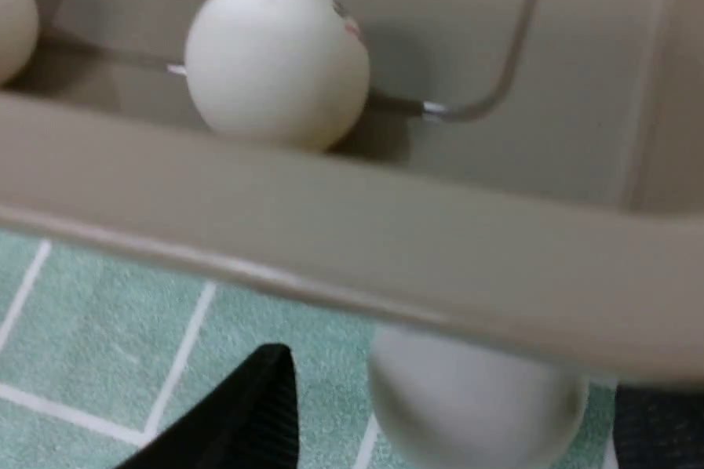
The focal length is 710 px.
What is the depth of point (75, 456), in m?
0.16
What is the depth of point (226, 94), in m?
0.14
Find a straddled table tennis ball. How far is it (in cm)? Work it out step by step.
Pixel: (276, 56)
Endpoints: (186, 44), (369, 73)
Span in pixels = sqrt((369 - 186)^2 + (73 - 44)^2) = 185 px
Physical span ≈ 3.8 cm
Depth = focal length * physical span / span in pixels = 710 * 3.8 / 185 = 14.6 cm
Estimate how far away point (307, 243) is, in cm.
6.7
